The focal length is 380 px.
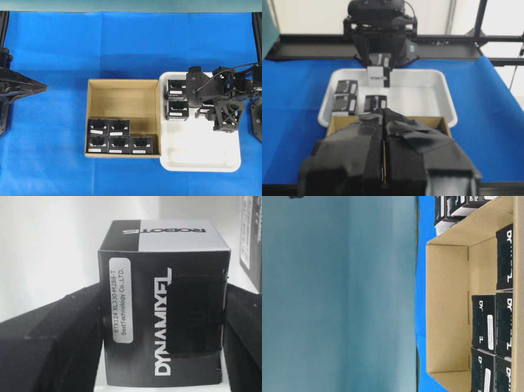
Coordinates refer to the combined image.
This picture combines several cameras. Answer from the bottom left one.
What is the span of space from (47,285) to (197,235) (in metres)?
0.150

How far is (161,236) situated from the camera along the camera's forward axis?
0.473ft

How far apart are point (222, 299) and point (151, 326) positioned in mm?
27

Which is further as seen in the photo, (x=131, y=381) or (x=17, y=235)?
(x=17, y=235)

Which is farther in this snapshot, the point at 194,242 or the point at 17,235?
the point at 17,235

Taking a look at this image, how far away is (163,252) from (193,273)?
0.51 inches

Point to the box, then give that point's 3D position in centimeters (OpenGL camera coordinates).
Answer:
(165, 313), at (1.3, -0.7, -13.8)

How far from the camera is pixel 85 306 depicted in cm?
12.2

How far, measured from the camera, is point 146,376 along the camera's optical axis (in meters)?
0.150

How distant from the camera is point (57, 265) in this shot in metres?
0.262

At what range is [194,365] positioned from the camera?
5.80 inches

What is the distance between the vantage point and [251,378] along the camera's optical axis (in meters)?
0.118

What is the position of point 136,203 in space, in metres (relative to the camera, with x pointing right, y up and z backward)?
(0.004, 0.057, -0.241)

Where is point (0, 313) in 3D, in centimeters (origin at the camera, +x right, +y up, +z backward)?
(-9.3, -1.4, -27.9)

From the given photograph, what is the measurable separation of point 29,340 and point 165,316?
0.192ft

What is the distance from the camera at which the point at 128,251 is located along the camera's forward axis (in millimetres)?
131

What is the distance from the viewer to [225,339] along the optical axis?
14.5 cm

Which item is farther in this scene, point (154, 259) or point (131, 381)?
point (131, 381)
